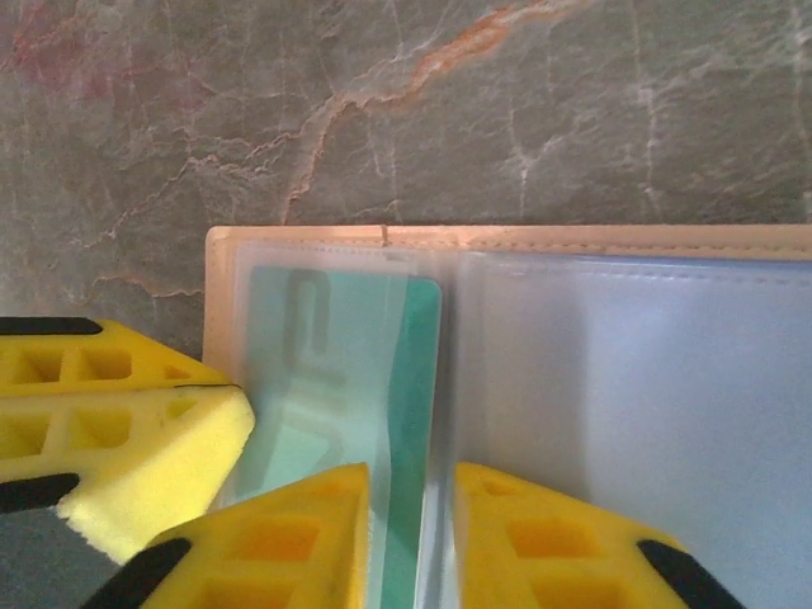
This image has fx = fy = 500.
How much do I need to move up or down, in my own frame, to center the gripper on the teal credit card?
12 mm up
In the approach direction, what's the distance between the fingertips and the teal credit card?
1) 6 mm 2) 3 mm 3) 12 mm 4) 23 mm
4
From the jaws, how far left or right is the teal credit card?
16 mm to the left
